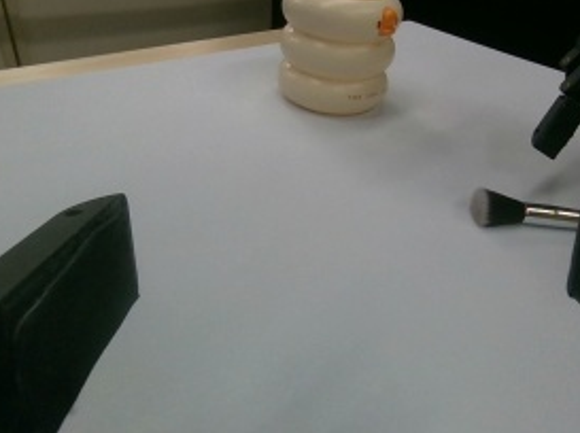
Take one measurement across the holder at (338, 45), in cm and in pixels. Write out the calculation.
Actual size ≈ 9.5 cm
Opposite edges: (285, 28), (394, 53)
Size in pixels = sqrt((394 - 285)^2 + (53 - 28)^2) = 112 px
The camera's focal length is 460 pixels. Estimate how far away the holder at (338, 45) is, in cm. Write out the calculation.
Depth = focal length * actual size / size in pixels = 460 * 9.5 / 112 = 39.0 cm
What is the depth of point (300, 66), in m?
0.388
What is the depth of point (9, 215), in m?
0.254
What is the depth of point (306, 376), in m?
0.190
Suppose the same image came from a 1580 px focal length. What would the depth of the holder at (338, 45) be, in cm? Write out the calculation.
Depth = focal length * actual size / size in pixels = 1580 * 9.5 / 112 = 134.0 cm
